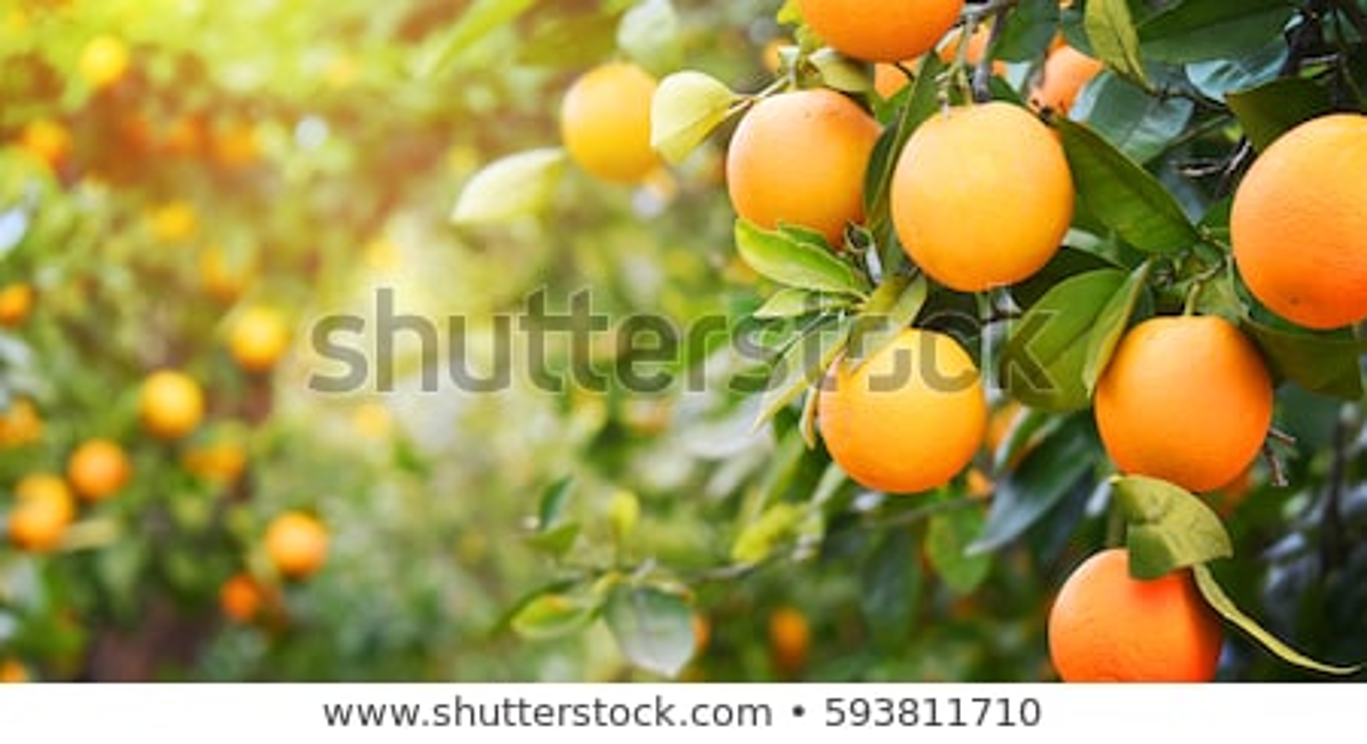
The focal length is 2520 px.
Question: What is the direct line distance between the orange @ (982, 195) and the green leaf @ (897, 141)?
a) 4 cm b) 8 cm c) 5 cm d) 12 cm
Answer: c)

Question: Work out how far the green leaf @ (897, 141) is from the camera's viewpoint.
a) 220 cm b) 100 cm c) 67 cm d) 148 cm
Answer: b)

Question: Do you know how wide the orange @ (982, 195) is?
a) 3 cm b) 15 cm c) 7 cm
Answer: c)

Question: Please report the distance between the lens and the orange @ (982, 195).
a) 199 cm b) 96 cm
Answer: b)

